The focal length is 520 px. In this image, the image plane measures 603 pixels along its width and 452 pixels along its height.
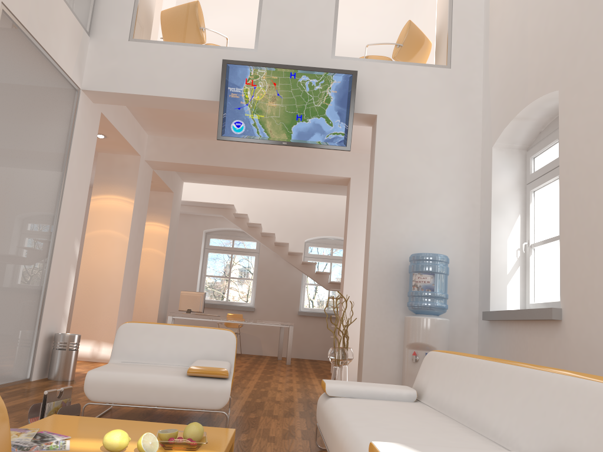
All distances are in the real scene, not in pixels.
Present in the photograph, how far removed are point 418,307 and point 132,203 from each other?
4.64 m

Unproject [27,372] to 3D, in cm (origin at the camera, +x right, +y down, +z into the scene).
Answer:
(-259, 139, 493)

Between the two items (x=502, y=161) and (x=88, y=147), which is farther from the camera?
(x=88, y=147)

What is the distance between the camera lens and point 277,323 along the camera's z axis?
9.46 m

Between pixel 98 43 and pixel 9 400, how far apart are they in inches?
146

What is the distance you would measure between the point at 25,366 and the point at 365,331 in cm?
324

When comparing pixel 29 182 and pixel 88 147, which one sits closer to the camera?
pixel 29 182

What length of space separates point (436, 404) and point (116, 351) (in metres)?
2.37

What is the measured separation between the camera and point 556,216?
5076 mm

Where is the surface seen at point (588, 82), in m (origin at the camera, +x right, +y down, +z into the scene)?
(1.92, -0.96, 3.50)

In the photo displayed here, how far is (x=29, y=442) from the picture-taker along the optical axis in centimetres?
221

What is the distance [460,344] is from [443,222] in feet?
4.00

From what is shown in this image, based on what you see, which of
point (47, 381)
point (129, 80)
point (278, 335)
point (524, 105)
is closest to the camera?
point (524, 105)

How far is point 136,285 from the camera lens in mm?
8057

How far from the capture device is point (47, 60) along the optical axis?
15.8ft

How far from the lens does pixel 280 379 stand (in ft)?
22.5

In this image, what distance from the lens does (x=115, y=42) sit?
5.64m

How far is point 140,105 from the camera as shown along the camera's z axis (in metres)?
5.82

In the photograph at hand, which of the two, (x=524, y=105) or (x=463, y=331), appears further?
(x=463, y=331)

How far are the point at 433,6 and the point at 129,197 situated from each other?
481 cm

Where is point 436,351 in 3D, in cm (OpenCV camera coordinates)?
(82, 76, 317)

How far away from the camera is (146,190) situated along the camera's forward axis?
819 centimetres

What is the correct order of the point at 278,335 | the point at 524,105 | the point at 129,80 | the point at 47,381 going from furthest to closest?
the point at 278,335 → the point at 129,80 → the point at 47,381 → the point at 524,105
